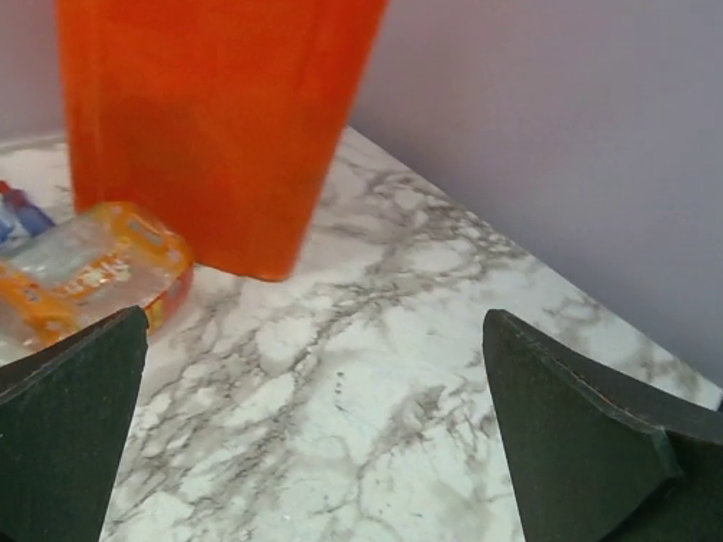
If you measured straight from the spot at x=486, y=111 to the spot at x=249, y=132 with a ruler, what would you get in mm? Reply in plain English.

I get 422 millimeters.

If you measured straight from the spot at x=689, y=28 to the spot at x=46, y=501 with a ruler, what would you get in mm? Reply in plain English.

I get 705 millimeters.

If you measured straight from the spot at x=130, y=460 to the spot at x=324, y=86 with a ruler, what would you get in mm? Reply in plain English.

I get 306 millimeters.

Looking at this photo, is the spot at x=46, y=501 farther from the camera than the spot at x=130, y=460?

No.

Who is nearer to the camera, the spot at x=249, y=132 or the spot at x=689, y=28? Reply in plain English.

That would be the spot at x=249, y=132.

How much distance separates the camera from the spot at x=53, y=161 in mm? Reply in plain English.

Depth: 606 millimeters.

